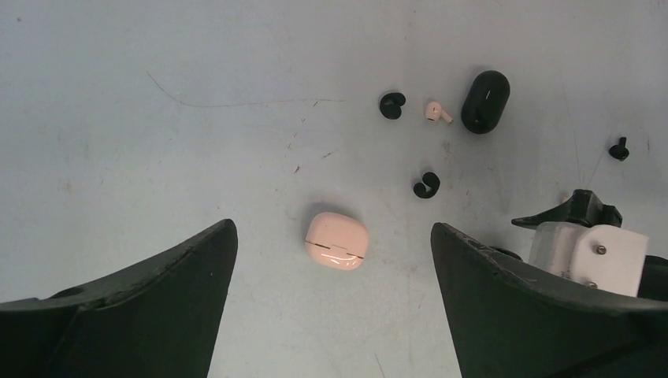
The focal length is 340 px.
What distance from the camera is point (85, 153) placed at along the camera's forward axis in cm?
25.9

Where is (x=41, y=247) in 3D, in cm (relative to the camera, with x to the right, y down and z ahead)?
(-21.9, 4.3, 24.9)

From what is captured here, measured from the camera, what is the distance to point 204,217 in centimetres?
27.9

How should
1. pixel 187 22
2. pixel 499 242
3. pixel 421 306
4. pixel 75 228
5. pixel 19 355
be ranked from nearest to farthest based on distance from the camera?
pixel 19 355, pixel 75 228, pixel 187 22, pixel 421 306, pixel 499 242

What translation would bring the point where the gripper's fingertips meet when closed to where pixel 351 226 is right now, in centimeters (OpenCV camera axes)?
(1.5, 1.3, 13.8)

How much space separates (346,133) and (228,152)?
10.6 cm

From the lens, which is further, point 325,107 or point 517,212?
point 517,212

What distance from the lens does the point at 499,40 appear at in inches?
14.29

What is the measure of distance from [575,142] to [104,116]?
0.47 meters

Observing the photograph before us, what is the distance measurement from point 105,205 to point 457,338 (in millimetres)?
267

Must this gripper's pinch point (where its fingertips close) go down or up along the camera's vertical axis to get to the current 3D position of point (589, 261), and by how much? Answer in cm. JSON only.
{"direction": "down", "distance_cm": 2.1}

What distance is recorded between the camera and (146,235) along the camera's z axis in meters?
0.27

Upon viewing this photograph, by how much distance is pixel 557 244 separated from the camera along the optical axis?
0.614 feet

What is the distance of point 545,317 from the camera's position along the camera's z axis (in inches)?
2.62

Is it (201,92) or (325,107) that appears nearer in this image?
(201,92)

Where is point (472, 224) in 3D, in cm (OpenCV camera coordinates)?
(13.8, 3.6, 34.4)

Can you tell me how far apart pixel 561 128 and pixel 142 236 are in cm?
43.6

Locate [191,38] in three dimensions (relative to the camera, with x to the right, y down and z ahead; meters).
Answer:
(-0.122, -0.127, 0.282)

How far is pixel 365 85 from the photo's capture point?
1.051 ft

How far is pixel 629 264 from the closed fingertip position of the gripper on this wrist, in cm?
16.1

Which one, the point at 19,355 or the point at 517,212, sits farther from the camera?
the point at 517,212

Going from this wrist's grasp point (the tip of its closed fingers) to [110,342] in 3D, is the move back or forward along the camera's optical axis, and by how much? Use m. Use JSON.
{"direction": "back", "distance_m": 0.081}

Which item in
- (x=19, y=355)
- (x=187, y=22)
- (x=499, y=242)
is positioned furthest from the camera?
(x=499, y=242)

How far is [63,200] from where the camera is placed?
0.832ft

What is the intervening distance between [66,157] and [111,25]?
4.35 inches

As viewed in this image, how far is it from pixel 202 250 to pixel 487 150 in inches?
12.55

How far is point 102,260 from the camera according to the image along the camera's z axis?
25.9 cm
